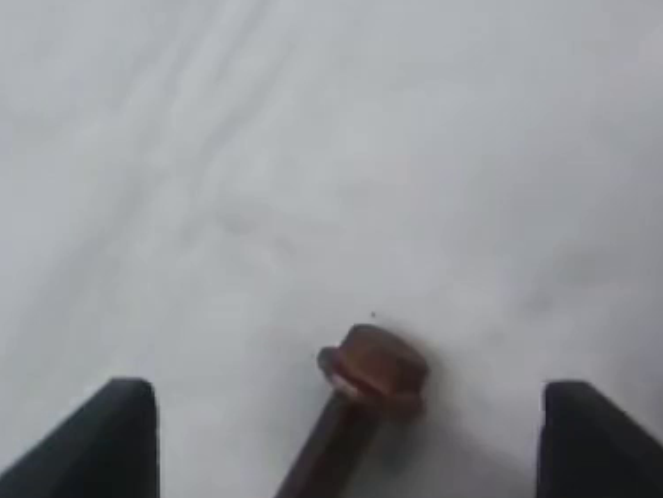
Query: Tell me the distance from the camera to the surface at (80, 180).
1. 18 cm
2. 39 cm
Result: 1.
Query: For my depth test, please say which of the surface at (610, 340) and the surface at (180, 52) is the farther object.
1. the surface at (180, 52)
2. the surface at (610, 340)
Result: 1.
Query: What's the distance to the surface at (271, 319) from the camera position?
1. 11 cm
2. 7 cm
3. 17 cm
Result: 3.
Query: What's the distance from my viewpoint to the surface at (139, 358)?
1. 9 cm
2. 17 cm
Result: 2.
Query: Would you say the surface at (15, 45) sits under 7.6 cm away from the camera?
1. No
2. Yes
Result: 1.
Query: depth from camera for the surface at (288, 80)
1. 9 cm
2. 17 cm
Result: 2.
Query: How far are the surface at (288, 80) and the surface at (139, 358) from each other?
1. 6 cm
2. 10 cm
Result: 1.
